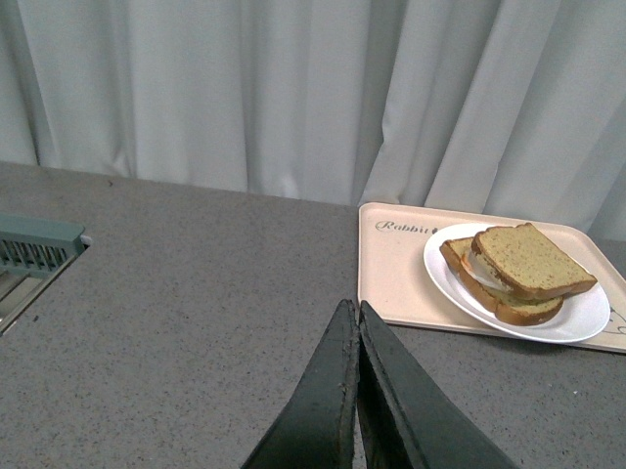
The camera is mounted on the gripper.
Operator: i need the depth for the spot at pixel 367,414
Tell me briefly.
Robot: Depth: 8.2 cm.
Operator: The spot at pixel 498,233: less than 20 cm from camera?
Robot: No.
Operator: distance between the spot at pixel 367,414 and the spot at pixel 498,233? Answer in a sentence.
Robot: The distance is about 47.6 cm.
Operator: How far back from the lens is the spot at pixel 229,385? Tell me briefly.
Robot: About 37.6 cm.
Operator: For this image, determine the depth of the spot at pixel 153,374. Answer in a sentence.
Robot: Its depth is about 37.9 cm.
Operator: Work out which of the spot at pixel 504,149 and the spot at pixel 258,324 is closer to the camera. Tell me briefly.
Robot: The spot at pixel 258,324.
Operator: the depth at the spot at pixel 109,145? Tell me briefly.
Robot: Roughly 68.1 cm from the viewpoint.
